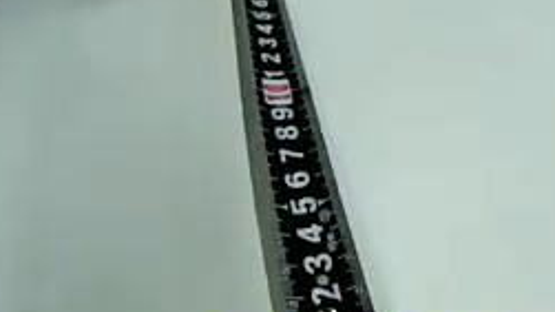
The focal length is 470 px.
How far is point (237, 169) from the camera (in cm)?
16.1
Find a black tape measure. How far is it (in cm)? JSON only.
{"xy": [306, 233], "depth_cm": 14.0}
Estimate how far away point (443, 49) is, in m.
0.202
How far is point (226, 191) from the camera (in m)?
0.155
